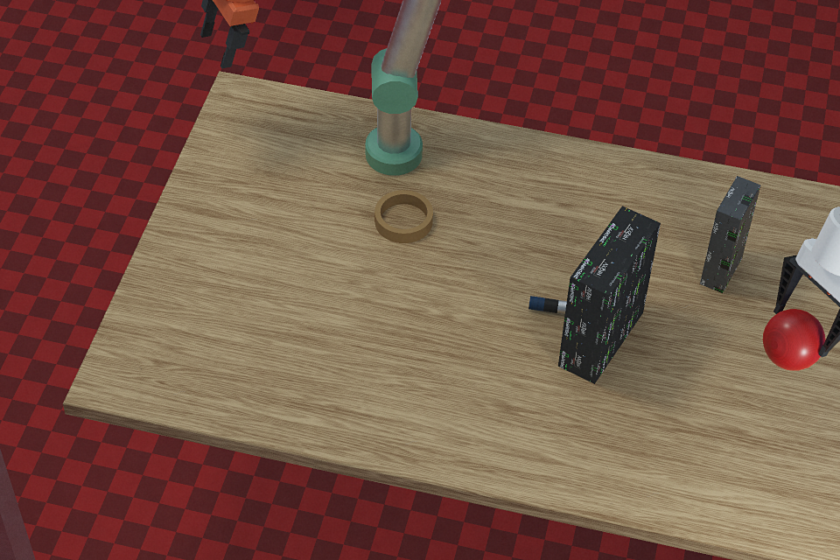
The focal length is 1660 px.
[request] Find the true width of the roll of tape located at (399, 233). I need it in m.
[reply] 0.09
